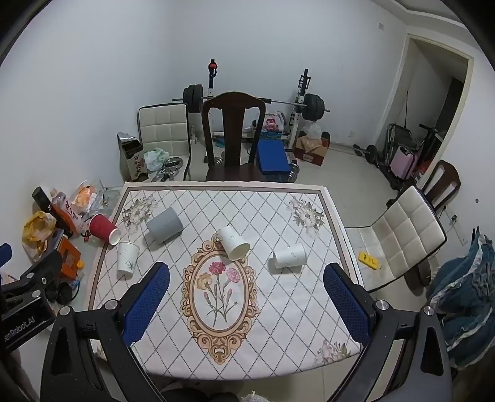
[request] How far back from the lens is the red cup at pixel (x=102, y=228)? [inches] Round it. Return JSON.
[reply] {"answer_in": 20}
[request] How far back from the lens is the white paper cup at pixel (x=236, y=247)? [inches] Round it. Return JSON.
[reply] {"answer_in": 20}
[request] How far back from the lens is the grey cup at pixel (x=164, y=226)? [inches] Round it. Return JSON.
[reply] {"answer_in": 21}
[request] Width across the white paper cup at pixel (x=236, y=247), please. [inches] Round it. Return JSON.
[reply] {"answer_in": 2}
[request] Looking at this picture, how long is the white paper cup at pixel (x=236, y=247)? [inches] Round it. Return JSON.
[reply] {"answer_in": 4}
